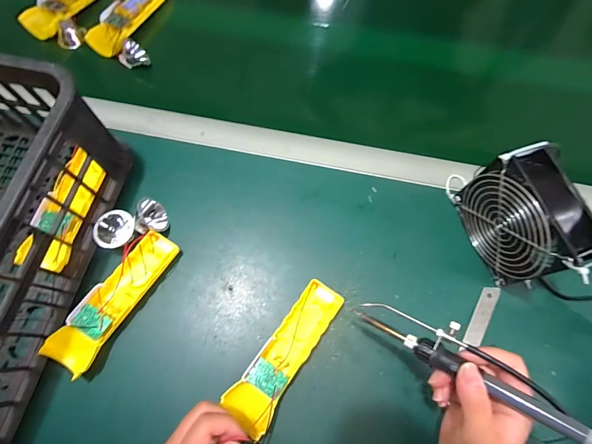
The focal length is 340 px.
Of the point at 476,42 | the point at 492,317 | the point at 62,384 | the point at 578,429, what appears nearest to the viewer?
the point at 578,429

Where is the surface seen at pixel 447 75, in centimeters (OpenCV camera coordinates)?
(48.1, -46.6, 108.2)

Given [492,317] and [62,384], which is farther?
[492,317]

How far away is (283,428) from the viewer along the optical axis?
345mm

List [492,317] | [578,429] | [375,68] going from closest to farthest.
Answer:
[578,429], [492,317], [375,68]

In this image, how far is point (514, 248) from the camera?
35.3cm

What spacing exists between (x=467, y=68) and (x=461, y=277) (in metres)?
0.897

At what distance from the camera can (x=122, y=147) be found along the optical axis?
0.435 m

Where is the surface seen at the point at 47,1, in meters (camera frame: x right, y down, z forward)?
(-0.377, -0.335, 0.517)

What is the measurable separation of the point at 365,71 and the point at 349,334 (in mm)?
1045

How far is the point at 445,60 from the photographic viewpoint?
107.6 centimetres

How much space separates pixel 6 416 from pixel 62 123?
0.962 ft

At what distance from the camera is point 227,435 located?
27.6 centimetres

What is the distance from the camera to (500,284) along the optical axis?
394 mm

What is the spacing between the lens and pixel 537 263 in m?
0.330

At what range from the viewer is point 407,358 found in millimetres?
367

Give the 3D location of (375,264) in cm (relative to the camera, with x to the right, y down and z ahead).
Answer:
(9.5, 5.1, 40.7)

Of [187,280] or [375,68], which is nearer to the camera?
[187,280]

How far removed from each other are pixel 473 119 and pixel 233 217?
3.044ft

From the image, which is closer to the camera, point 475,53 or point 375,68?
point 475,53

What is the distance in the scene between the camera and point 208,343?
0.372 meters

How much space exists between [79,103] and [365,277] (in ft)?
1.184

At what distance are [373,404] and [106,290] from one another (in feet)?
1.014
